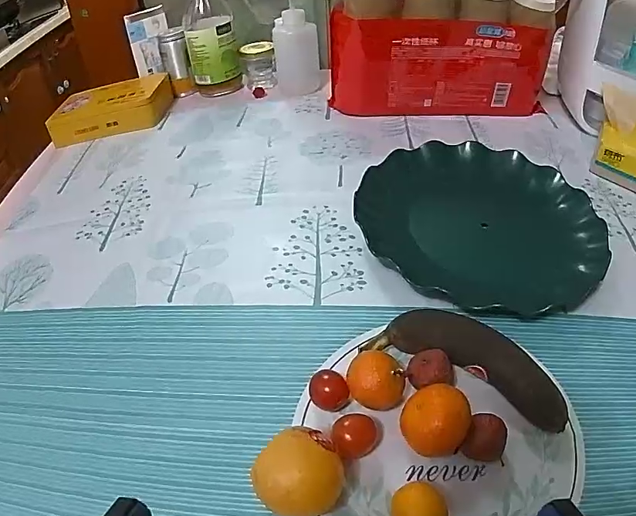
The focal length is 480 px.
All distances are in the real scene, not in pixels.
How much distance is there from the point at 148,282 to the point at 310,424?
207mm

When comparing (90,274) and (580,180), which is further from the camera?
(580,180)

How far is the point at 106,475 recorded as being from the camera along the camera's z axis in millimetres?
283

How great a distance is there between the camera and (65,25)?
1.693m

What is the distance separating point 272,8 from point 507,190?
16.83 inches

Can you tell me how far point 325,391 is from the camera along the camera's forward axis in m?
0.299

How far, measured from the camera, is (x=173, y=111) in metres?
0.675

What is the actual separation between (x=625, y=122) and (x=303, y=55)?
1.394 ft

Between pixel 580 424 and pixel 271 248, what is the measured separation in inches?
11.70

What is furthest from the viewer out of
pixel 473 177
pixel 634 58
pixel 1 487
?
pixel 634 58

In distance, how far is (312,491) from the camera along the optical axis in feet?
0.768

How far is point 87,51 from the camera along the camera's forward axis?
2.440ft

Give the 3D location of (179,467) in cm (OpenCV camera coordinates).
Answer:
(-9.5, 13.6, 28.5)

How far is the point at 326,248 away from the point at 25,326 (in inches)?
11.67

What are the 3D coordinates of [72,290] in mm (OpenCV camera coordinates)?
(-237, 20, 418)

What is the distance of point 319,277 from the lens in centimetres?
40.1

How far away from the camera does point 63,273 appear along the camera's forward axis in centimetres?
43.8

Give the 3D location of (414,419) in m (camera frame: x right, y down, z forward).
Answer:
(0.058, 0.096, 0.268)

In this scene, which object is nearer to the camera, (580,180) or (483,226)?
(483,226)

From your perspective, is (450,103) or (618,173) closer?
(618,173)

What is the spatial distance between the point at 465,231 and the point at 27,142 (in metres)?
1.706

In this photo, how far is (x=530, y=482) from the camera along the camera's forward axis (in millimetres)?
260

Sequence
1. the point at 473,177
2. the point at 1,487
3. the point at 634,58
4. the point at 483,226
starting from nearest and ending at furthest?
the point at 1,487 → the point at 483,226 → the point at 473,177 → the point at 634,58
